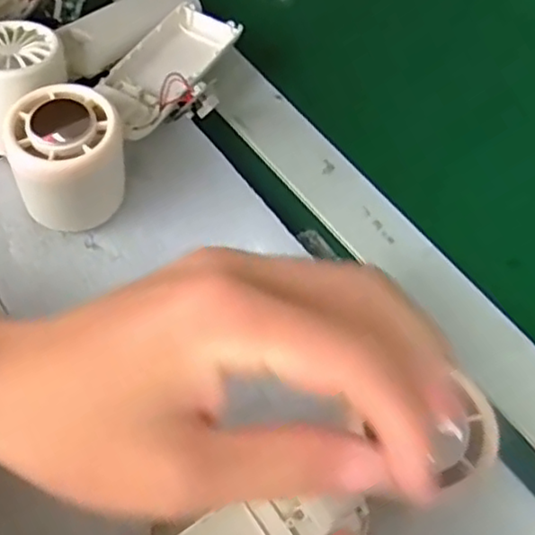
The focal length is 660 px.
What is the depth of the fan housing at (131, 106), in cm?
35.7
